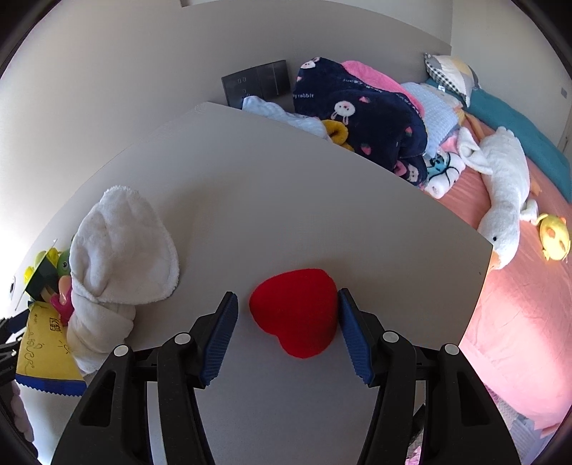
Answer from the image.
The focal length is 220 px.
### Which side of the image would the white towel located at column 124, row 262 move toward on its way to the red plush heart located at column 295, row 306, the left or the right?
right

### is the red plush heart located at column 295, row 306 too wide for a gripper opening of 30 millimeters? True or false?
true

